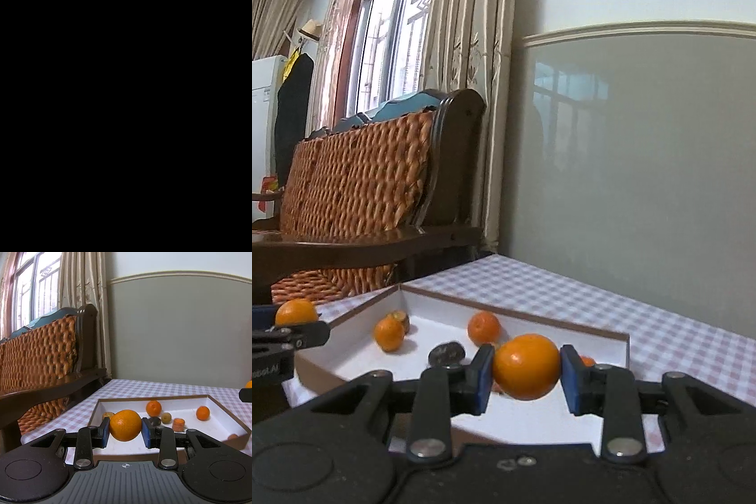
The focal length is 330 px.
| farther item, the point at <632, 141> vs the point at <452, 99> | The point at <452, 99>. |
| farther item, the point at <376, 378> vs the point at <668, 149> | The point at <668, 149>. |
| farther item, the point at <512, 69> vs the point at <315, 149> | The point at <315, 149>. |
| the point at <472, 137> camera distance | 76 centimetres. |
